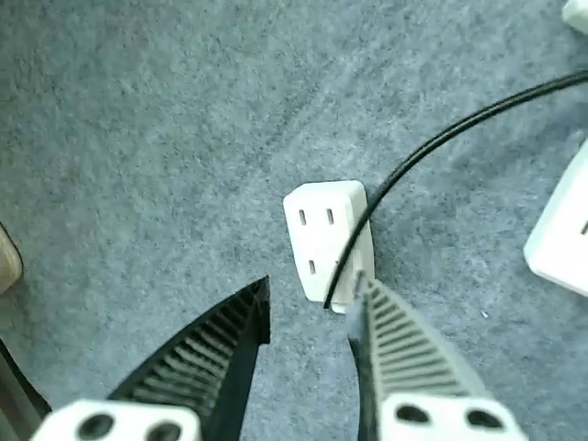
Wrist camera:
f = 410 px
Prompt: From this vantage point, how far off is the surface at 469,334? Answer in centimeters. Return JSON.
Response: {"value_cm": 16}

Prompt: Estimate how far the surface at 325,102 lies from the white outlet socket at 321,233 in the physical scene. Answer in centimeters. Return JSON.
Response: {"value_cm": 5}

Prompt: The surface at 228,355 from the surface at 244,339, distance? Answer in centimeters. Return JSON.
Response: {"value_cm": 1}

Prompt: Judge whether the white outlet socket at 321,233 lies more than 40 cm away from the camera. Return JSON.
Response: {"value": false}

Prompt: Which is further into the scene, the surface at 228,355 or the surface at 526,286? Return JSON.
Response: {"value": "surface at 526,286"}

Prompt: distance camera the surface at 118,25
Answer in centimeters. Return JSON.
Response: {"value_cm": 20}

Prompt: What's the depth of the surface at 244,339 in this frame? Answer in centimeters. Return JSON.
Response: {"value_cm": 11}

